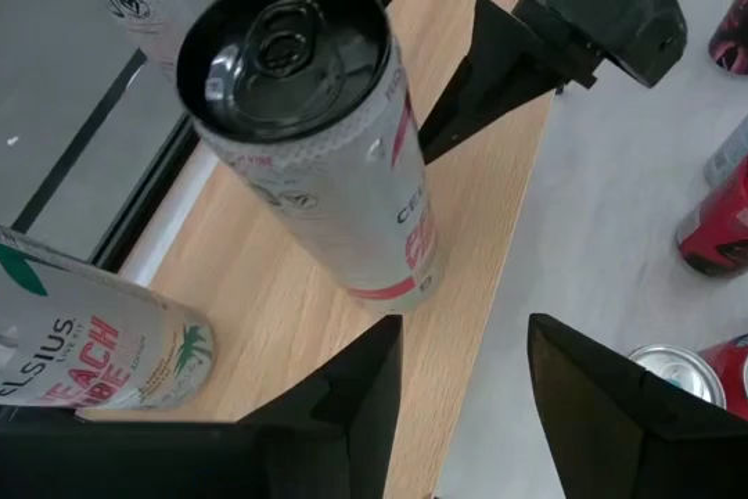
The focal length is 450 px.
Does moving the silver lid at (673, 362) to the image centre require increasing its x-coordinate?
No

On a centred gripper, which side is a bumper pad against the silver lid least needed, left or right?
Left

